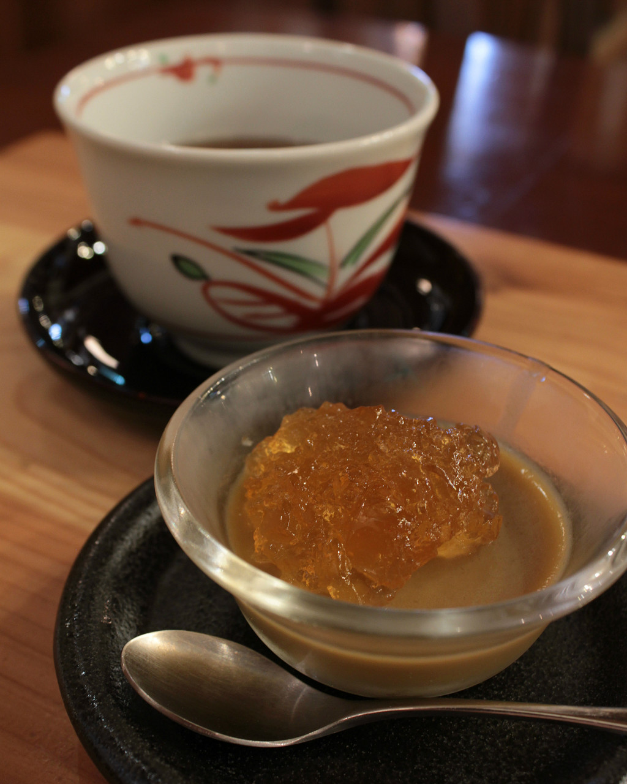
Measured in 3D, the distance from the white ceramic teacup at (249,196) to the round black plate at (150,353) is 5.5 centimeters.
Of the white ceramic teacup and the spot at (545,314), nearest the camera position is the white ceramic teacup.
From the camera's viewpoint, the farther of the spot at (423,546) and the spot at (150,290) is the spot at (150,290).
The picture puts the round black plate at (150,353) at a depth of 29.6 centimeters.
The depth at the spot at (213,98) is 32.2 centimeters.
